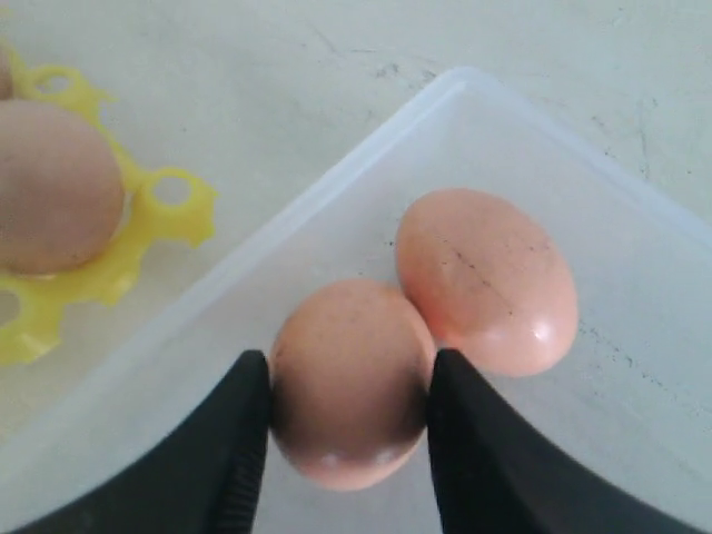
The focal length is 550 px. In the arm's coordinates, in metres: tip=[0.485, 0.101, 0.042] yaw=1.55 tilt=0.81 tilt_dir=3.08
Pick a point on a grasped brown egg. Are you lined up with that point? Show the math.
Grasped brown egg: at (348, 391)
Going straight down, the gripper lands at: (351, 389)
Gap right in the picture ~ -0.002 m
Gap up in the picture ~ -0.004 m
Picture right, in the arm's axes = (cos(yaw), sin(yaw)) = (cos(1.55), sin(1.55)) = (0.021, 1.000)
Picture up, in the arm's axes = (-sin(yaw), cos(yaw)) = (-1.000, 0.021)
Move = gap right * picture right + gap up * picture up = -0.002 * (0.021, 1.000) + (-0.004) * (-1.000, 0.021) = (0.004, -0.002) m
Goal = tip + move = (0.485, 0.101) + (0.004, -0.002) = (0.489, 0.099) m
Distance to move = sqrt(0.004**2 + (-0.002)**2) = 0.004 m
Lined up (within 0.02 m)? 0.004 < 0.02, so yes
